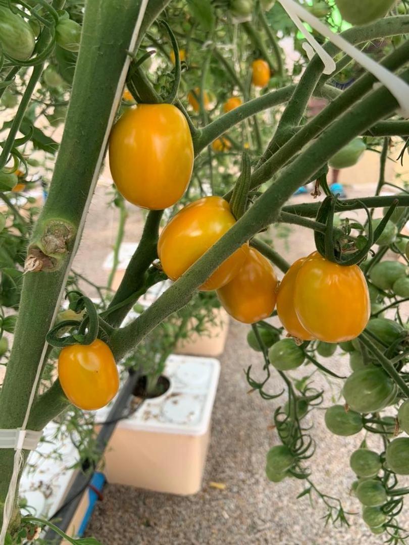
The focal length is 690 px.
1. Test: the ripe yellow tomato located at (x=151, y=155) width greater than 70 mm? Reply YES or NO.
NO
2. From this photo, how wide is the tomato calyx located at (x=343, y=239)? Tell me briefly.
Looks like 29 mm.
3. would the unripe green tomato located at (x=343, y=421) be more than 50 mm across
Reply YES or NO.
NO
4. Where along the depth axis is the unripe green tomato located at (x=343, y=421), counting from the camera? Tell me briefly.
409 mm.
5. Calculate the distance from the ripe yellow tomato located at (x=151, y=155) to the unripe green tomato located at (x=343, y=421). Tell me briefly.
It comes to 209 mm.
